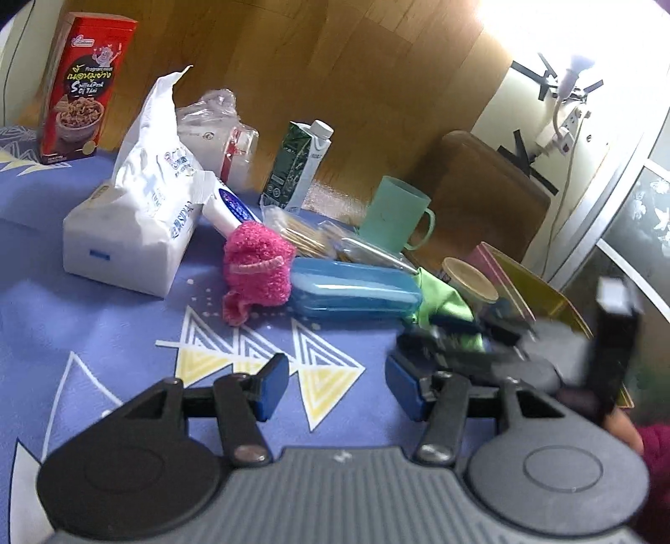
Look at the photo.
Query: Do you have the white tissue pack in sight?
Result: Yes.
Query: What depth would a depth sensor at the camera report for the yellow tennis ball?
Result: I can't find the yellow tennis ball in this picture.
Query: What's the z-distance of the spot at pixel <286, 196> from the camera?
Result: Approximately 36.8 cm.
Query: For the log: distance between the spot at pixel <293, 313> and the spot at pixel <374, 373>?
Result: Approximately 7.6 cm.
